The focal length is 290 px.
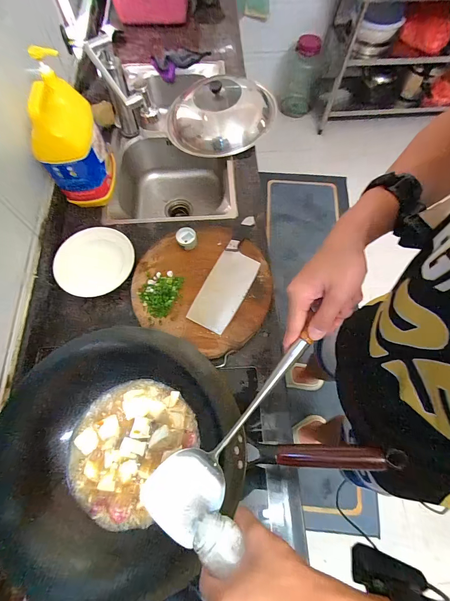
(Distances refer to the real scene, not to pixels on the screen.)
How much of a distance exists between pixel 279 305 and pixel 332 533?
1069 millimetres

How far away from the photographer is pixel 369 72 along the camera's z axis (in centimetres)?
200.3

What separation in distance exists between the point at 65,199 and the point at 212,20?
1265mm

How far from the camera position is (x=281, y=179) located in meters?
1.95

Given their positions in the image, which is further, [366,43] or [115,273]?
[366,43]

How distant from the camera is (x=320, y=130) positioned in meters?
2.22

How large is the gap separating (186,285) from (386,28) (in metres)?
2.21

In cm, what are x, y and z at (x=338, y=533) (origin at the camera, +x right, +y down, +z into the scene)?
(45.7, 93.4, 114.8)

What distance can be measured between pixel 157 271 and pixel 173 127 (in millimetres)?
612

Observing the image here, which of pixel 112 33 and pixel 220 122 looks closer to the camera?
pixel 220 122

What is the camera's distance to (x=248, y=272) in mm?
709

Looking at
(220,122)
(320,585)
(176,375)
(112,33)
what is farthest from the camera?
(112,33)

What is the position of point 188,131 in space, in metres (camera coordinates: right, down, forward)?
(-0.130, -0.603, 1.021)

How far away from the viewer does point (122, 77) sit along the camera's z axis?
83.4cm

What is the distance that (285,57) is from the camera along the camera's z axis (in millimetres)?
2027

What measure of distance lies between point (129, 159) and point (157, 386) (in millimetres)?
837

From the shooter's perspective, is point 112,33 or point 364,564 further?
point 112,33

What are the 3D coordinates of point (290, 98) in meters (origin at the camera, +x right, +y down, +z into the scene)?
(0.523, -1.614, 2.289)

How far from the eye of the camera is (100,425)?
529 millimetres

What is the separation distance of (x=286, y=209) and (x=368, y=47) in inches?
46.60

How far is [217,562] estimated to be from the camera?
31.6cm

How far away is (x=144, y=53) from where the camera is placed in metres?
1.20

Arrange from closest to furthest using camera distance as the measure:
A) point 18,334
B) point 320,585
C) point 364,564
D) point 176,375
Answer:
1. point 320,585
2. point 364,564
3. point 176,375
4. point 18,334
